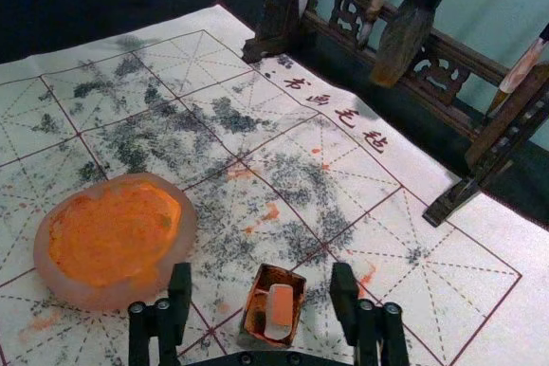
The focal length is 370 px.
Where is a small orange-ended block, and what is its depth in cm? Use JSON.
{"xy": [279, 308], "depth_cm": 16.0}
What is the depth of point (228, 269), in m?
0.25
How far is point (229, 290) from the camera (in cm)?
23.8
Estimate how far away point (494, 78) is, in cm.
25.6
